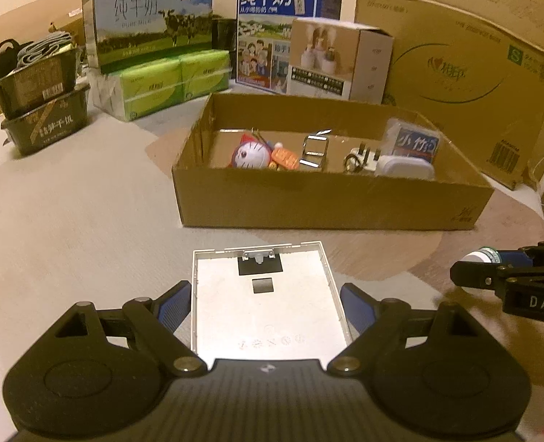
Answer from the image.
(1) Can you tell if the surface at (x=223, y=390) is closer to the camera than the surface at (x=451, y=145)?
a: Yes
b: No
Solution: a
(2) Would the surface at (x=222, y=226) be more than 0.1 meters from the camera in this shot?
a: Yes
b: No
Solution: a
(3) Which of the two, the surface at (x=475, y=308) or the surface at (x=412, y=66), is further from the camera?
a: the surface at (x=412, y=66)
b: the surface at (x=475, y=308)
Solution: a
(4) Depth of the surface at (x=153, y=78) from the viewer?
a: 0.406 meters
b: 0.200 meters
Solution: a
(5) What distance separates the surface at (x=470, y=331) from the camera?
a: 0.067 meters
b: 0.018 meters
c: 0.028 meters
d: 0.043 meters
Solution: a
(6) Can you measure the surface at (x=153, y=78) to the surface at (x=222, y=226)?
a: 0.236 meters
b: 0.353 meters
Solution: b
